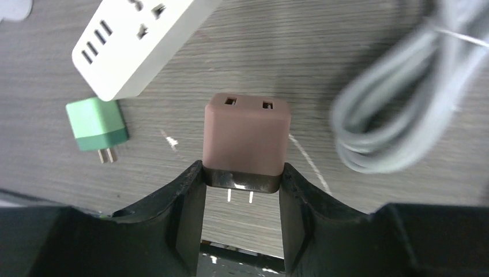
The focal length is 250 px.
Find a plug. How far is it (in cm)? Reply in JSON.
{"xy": [99, 129], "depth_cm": 21.4}
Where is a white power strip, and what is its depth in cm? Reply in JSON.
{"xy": [139, 30], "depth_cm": 16.5}
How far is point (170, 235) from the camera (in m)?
0.079
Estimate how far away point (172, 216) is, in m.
0.080
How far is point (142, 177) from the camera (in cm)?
25.0
